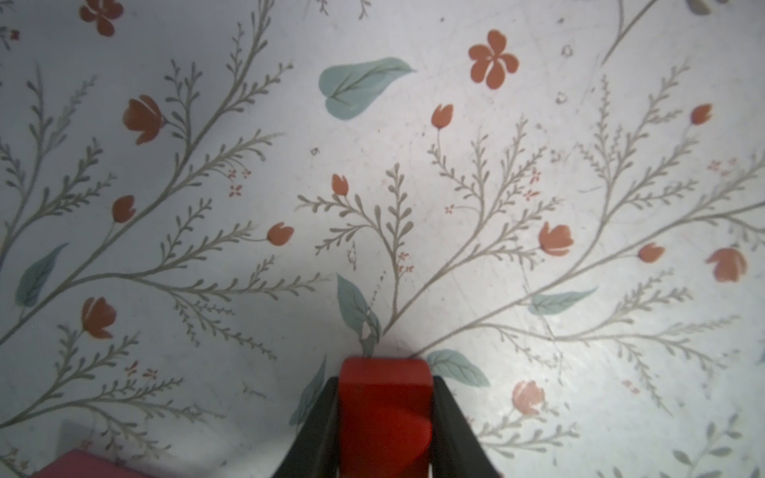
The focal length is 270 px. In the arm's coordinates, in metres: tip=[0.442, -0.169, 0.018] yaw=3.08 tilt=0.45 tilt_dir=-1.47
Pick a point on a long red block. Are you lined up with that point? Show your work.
Long red block: at (386, 387)
Going straight down, the gripper lands at: (382, 390)
Gap right in the picture ≈ 0.003 m
Gap up in the picture ≈ 0.008 m
Picture right, in the arm's axes = (cos(yaw), sin(yaw)) = (cos(3.08), sin(3.08)) = (-0.998, 0.062)
Picture up, in the arm's axes = (-sin(yaw), cos(yaw)) = (-0.062, -0.998)
Move = gap right * picture right + gap up * picture up = 0.003 * (-0.998, 0.062) + 0.008 * (-0.062, -0.998) = (-0.003, -0.008) m
New position = tip + move = (0.442, -0.169) + (-0.003, -0.008) = (0.439, -0.177) m
Distance to move = sqrt((-0.003)^2 + (-0.008)^2) = 0.009 m
Lined up (within 0.02 m)? 0.009 < 0.02, so yes
